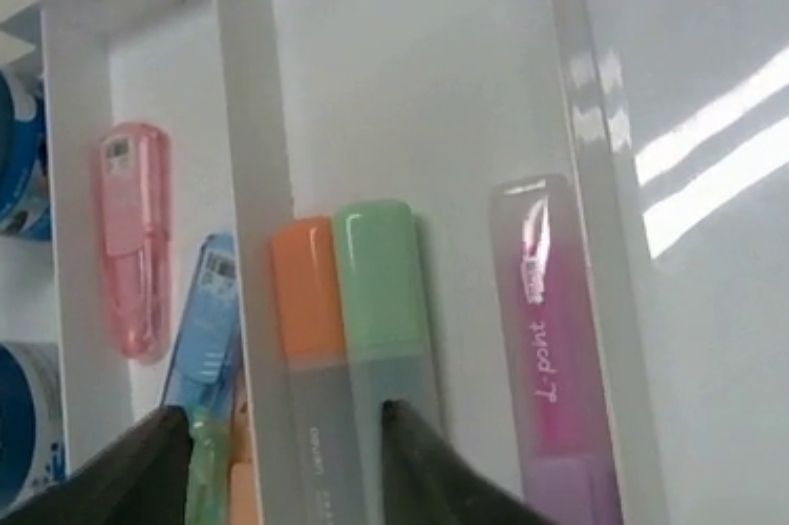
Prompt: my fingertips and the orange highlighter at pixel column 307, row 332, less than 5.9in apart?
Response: yes

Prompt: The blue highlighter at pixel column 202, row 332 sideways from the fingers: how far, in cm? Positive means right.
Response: -3.1

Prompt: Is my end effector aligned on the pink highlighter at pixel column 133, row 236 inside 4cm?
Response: no

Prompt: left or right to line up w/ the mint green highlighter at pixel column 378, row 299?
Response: right

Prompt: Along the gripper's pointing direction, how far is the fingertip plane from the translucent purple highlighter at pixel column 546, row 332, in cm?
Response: 5.4

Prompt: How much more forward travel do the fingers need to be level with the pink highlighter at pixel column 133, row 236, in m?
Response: 0.132

